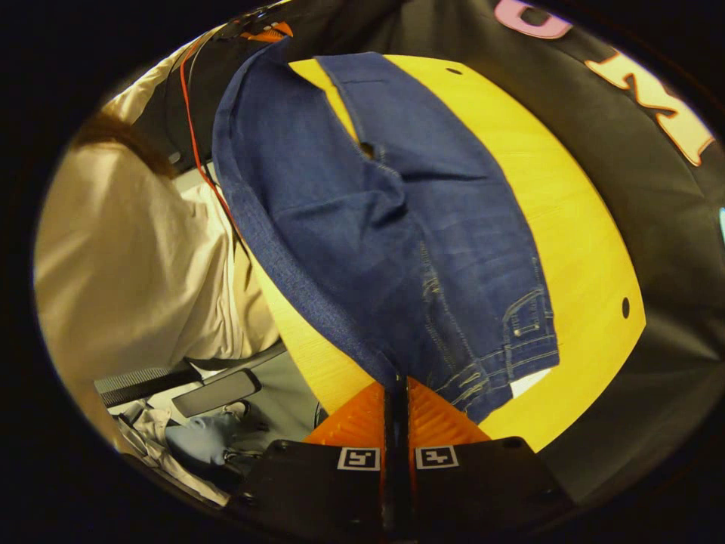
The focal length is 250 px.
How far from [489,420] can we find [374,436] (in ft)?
0.883

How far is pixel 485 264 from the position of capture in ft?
0.886

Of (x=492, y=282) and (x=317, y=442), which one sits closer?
(x=317, y=442)

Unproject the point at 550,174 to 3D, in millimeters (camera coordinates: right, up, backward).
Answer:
(395, 247, -372)

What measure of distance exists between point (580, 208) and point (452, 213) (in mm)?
371

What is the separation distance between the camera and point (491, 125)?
0.389 m

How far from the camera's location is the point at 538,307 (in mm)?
262

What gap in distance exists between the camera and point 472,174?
304 mm

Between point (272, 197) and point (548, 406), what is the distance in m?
0.502

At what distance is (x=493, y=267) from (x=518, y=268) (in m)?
0.043

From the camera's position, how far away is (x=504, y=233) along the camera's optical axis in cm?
28.7

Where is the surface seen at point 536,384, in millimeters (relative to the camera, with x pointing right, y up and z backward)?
(243, -186, -249)

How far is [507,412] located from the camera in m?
0.238

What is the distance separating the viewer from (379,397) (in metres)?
0.117

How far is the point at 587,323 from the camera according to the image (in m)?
0.281

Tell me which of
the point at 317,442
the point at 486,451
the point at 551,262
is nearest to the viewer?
the point at 486,451

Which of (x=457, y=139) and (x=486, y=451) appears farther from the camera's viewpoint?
(x=457, y=139)

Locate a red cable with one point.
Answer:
(194,144)
